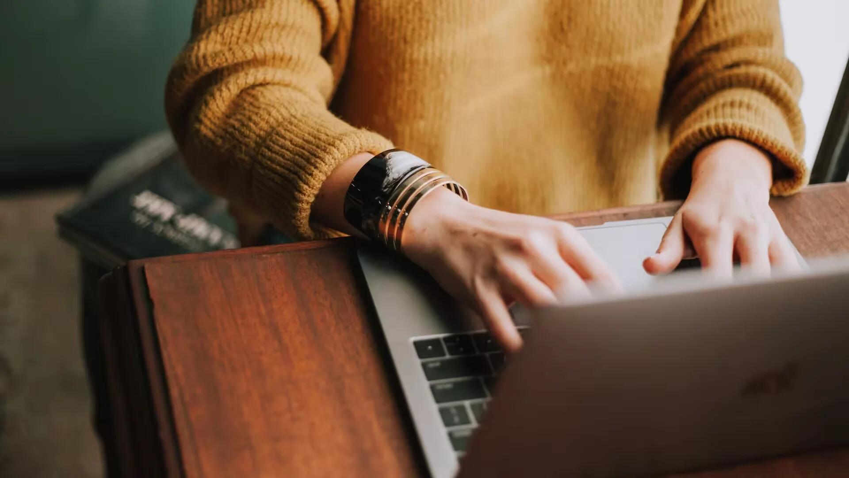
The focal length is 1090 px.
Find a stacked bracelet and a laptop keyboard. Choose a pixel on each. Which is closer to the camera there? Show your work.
Stacked bracelet: at (391, 194), depth ≈ 76.5 cm
Laptop keyboard: at (460, 379), depth ≈ 67.3 cm
Depths: 67.3 < 76.5
Answer: laptop keyboard
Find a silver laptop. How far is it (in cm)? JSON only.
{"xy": [464, 343], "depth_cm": 69.7}
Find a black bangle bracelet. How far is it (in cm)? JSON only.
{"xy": [377, 188], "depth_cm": 77.0}
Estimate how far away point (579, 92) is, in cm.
101.7
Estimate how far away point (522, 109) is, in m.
1.02
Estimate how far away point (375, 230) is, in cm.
76.0
